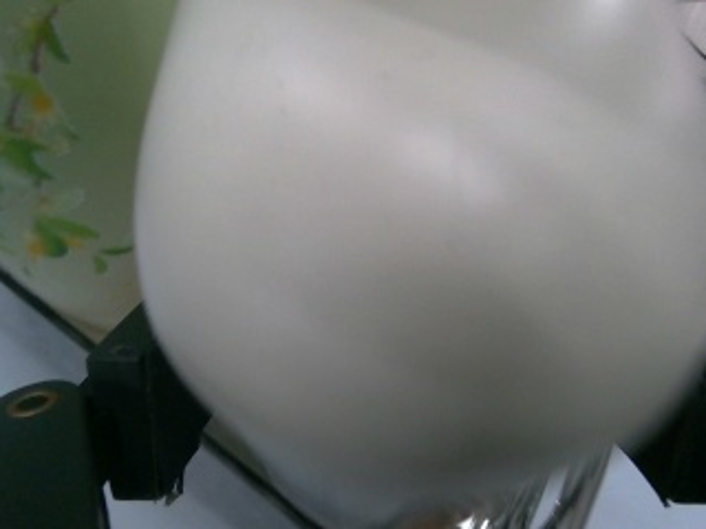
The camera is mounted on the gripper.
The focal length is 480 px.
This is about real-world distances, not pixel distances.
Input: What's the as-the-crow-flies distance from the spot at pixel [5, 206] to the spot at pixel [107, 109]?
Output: about 35mm
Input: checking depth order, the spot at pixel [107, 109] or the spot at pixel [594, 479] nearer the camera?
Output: the spot at pixel [107, 109]
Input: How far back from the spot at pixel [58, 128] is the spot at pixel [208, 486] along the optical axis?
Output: about 99mm
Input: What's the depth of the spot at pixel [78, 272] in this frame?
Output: about 122mm
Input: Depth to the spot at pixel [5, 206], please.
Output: about 101mm
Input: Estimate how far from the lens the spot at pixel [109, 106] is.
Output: about 87mm
